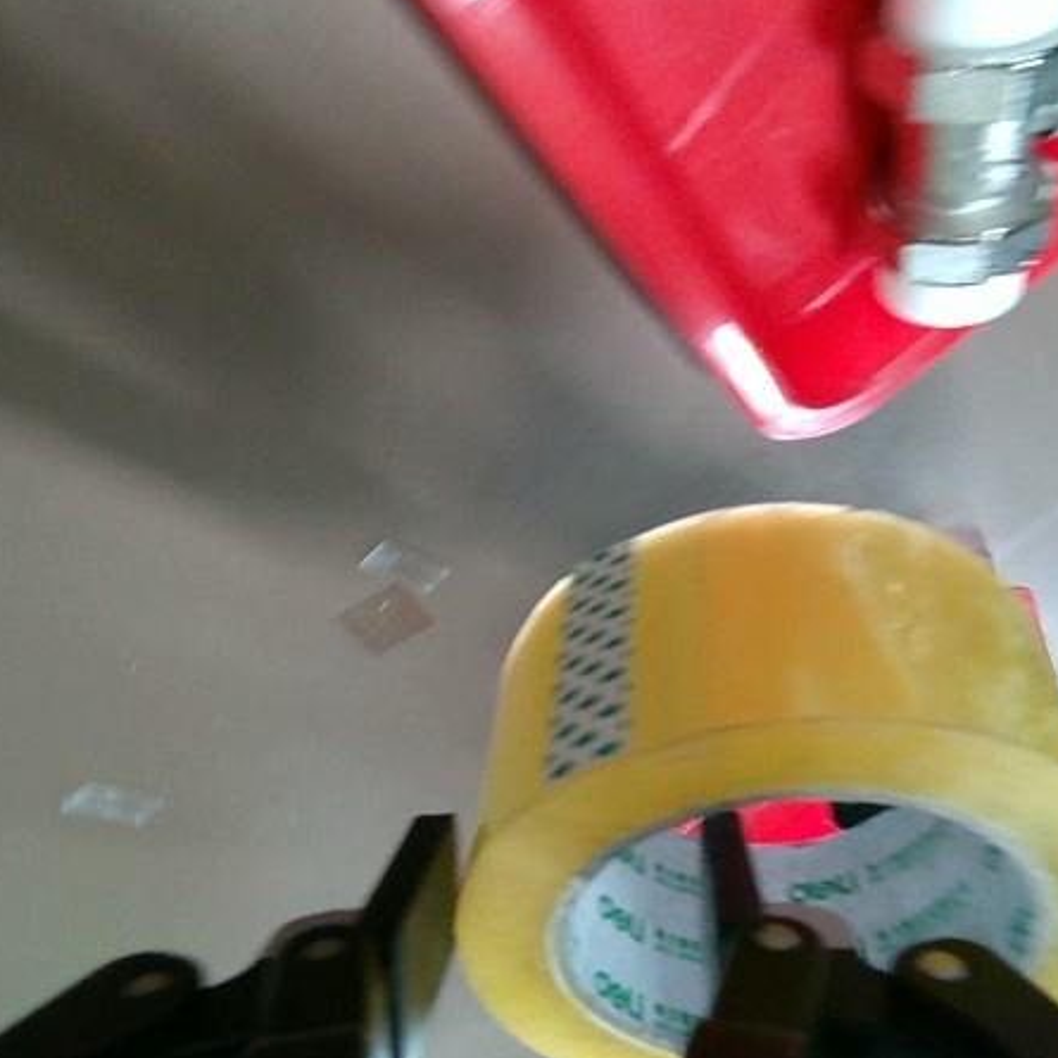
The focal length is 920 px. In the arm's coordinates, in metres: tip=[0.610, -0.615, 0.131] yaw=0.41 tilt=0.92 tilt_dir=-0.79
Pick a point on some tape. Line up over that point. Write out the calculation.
Tape: pixel (797, 624)
Where the gripper would land: (579, 862)
Gap right in the picture ≈ 0.037 m
Gap up in the picture ≈ 0.056 m
Picture right, in the arm's axes = (cos(yaw), sin(yaw)) = (cos(0.41), sin(0.41)) = (0.917, 0.399)
Picture up, in the arm's axes = (-sin(yaw), cos(yaw)) = (-0.399, 0.917)
Move = gap right × picture right + gap up × picture up = 0.037 × (0.917, 0.399) + 0.056 × (-0.399, 0.917) = (0.012, 0.066) m
New position = tip + move = (0.610, -0.615) + (0.012, 0.066) = (0.622, -0.549) m
Length of the move = √(0.012² + 0.066²) = 0.067 m
Lined up to begin with (within 0.02 m)? 0.067 ≥ 0.02, so no
